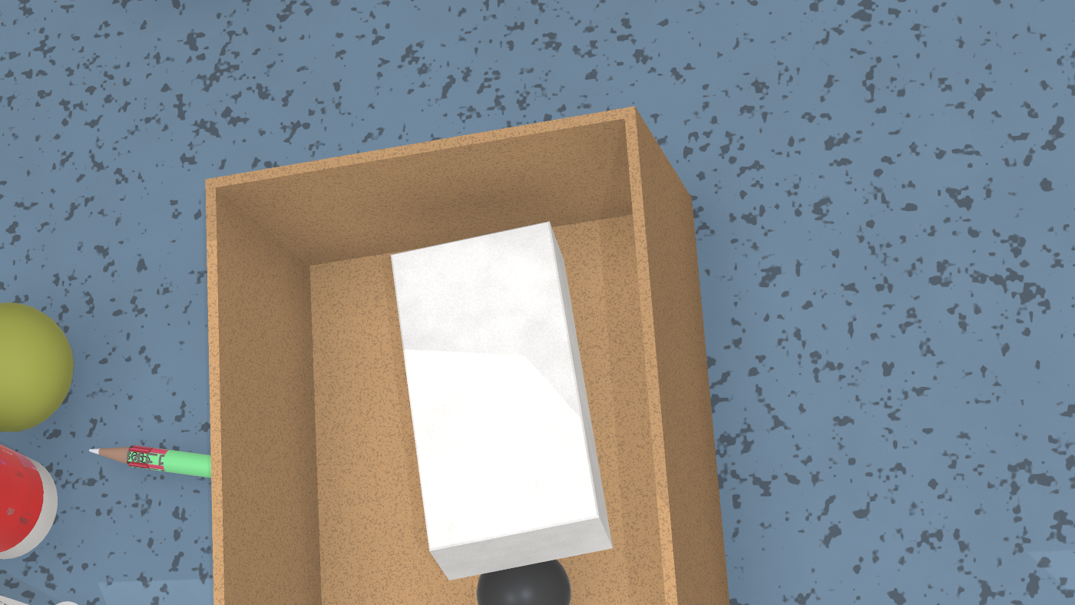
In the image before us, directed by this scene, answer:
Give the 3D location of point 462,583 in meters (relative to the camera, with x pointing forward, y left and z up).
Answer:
(1.036, 0.035, -0.132)

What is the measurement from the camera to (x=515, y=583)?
3.228 feet

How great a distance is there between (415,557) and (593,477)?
0.416 ft

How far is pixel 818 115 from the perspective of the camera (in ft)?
3.47

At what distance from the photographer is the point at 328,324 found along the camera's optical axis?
1.09 metres

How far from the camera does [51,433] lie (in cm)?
112.1

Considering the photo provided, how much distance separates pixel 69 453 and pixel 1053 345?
19.16 inches

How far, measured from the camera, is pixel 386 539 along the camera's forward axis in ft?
3.45

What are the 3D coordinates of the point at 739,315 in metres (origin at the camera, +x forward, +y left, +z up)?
(1.040, -0.095, -0.006)

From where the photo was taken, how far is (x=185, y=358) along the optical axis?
43.80 inches

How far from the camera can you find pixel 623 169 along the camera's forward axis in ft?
3.31

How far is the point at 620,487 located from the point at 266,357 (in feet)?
0.58

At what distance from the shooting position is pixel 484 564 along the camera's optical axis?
0.98 m

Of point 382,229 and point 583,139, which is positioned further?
point 382,229

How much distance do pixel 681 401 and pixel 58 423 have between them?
0.35 metres

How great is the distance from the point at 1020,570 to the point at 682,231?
21.6 cm

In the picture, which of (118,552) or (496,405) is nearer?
(496,405)

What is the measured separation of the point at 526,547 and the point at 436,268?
136 millimetres

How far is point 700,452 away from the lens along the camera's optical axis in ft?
3.23

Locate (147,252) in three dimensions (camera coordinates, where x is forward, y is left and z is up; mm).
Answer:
(1136, 201, 26)
